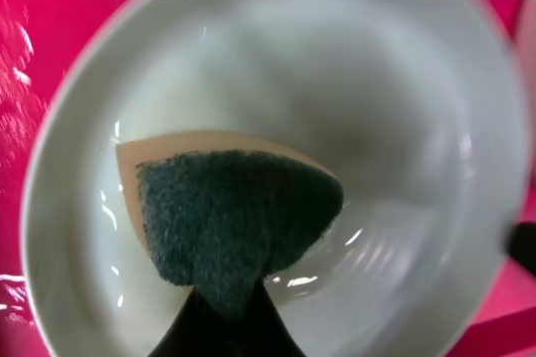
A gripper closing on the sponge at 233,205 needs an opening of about 6 cm.
